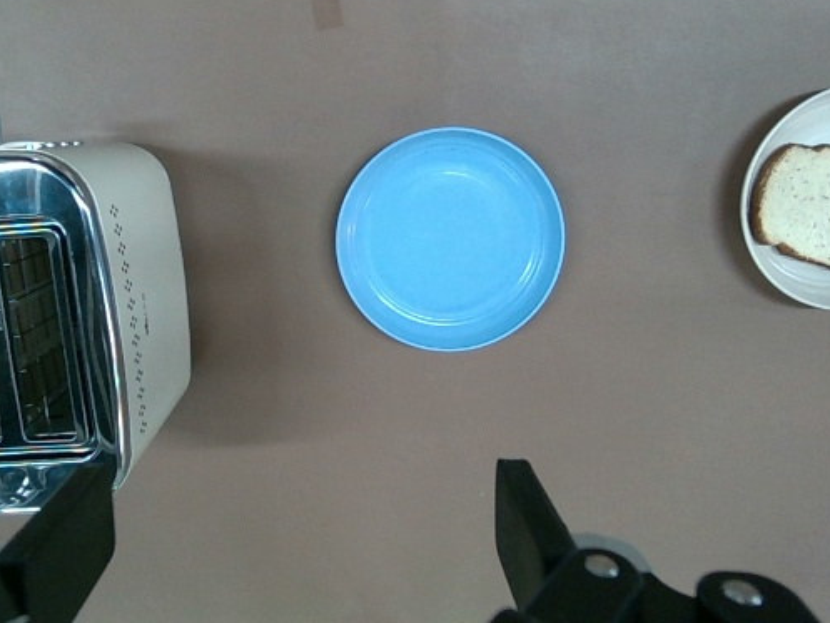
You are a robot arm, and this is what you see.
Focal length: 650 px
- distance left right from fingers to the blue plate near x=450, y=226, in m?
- Right: 0.099 meters.
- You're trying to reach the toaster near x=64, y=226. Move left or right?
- Left.
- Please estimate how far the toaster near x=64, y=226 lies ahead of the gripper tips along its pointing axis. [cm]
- 24.8 centimeters.
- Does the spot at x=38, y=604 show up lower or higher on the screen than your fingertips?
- Lower.
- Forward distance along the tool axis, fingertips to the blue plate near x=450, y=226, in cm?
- 41.6 centimeters.
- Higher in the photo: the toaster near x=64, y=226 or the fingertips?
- The toaster near x=64, y=226.
